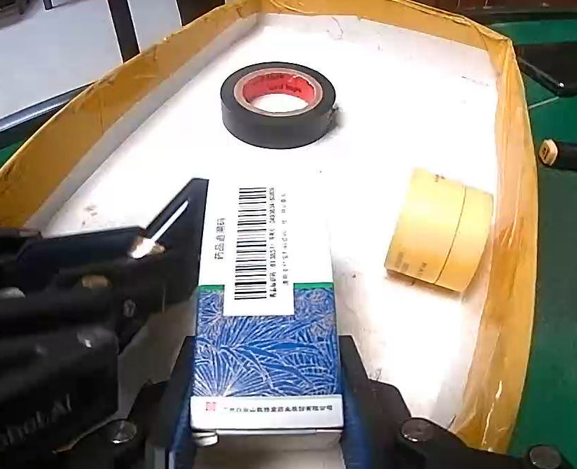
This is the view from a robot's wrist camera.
[request] In this picture, how far from the camera is the point at <40, 15> in cm?
[reply] It's 256.5cm away.
[request] Checking: how far is the point at <78, 388> from my camera right now in cm?
[reply] The point at <78, 388> sits about 6.9cm away.
[request] What is the distance between the camera and the point at <144, 30> in cm?
[reply] Around 217.6cm.
[request] Estimate how far the point at <40, 15> lies from the point at <144, 30> in the physical scene. I need it in cm.
[reply] Looks like 122.6cm.
[request] So how far is the point at <514, 437> from the point at <398, 44> in cm?
[reply] My estimate is 23.9cm.
